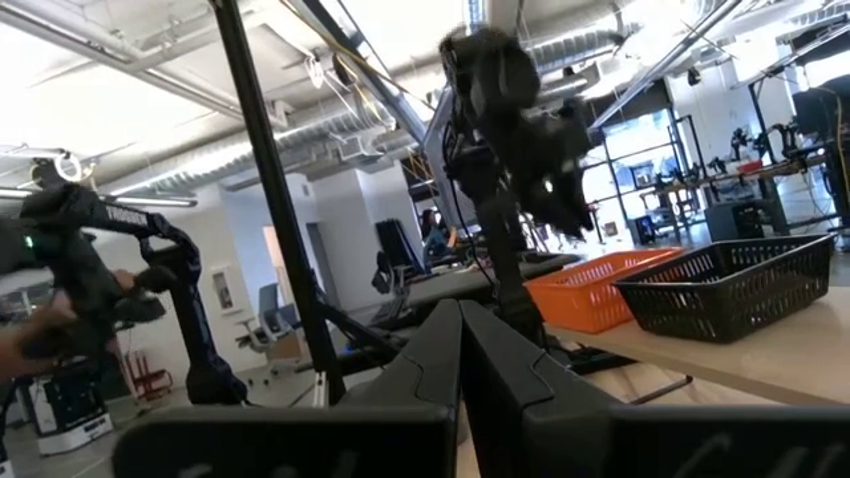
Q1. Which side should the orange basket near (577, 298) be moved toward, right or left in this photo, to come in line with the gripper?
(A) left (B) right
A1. A

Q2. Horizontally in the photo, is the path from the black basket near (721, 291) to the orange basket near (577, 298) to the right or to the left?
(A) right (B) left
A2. B

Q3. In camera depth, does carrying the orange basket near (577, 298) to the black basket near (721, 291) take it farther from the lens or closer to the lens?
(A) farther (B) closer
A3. B

